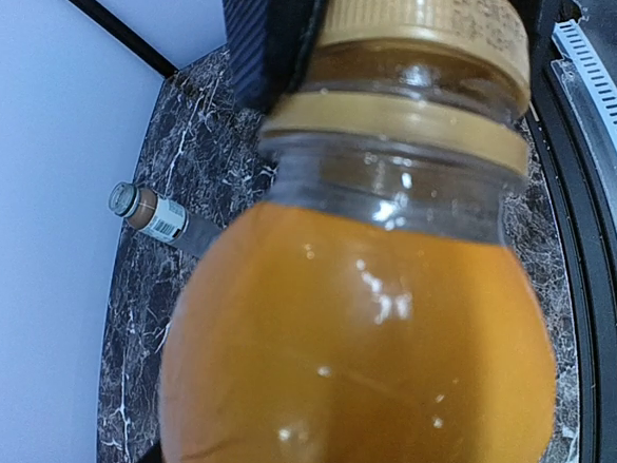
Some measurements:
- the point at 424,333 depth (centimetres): 5
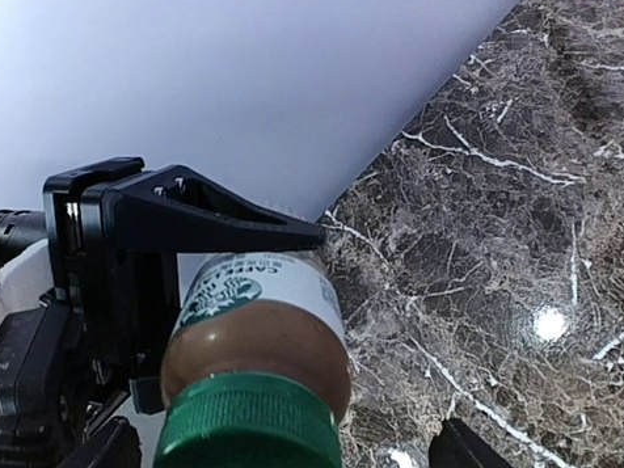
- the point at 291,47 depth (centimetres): 57
